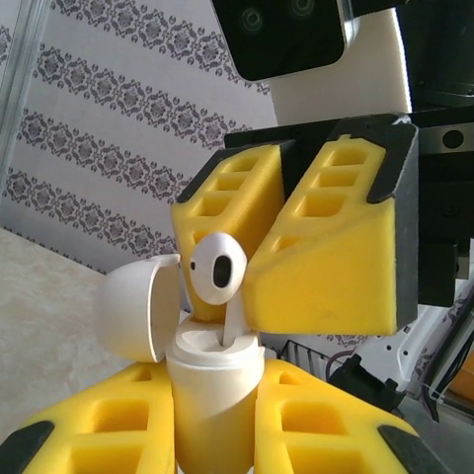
Across, is the lid at column 137, row 301 bigger than 0.9cm? Reply YES or NO.
Answer: YES
Is the white earbud at column 219, row 259's width under 3cm? Reply YES or NO.
Answer: YES
